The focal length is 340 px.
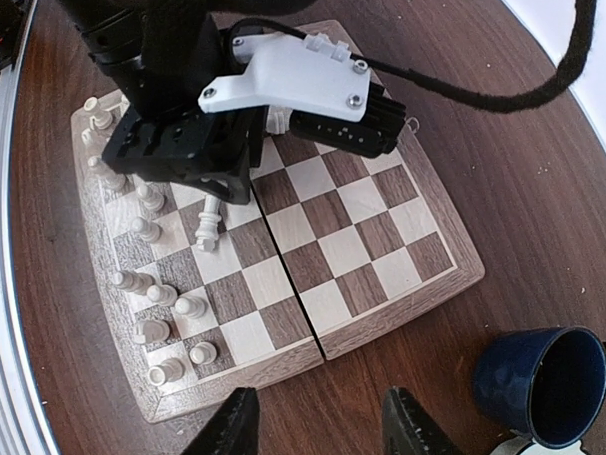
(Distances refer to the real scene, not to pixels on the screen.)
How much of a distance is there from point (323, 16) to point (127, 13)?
30.2 cm

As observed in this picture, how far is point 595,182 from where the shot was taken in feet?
0.99

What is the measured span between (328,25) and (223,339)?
1.001 ft

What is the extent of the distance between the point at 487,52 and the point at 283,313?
1.264 feet

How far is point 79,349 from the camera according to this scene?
0.24 metres

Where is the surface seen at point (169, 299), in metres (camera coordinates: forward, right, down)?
(0.224, -0.094, 0.051)

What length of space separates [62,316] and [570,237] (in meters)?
0.50

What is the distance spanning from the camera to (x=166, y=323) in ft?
0.73

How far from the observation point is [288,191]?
252mm

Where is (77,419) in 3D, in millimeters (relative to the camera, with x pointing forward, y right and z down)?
(219, -199, 168)

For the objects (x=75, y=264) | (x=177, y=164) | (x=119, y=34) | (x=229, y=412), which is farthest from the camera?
(x=75, y=264)

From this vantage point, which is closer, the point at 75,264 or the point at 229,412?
the point at 229,412

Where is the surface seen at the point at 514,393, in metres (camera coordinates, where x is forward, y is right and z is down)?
(0.178, 0.141, 0.112)

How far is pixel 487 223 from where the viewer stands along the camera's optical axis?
0.28m

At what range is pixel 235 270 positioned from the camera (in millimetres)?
236

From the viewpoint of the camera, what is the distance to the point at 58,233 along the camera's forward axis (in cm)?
26.1

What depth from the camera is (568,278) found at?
0.887ft

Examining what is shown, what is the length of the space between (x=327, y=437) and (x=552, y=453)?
0.734 feet

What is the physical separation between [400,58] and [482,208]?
0.595ft

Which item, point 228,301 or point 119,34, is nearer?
point 119,34

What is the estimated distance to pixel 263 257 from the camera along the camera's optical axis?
0.24 metres

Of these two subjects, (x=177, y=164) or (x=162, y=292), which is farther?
(x=162, y=292)

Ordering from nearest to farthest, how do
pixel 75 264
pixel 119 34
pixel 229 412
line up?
pixel 229 412 → pixel 119 34 → pixel 75 264
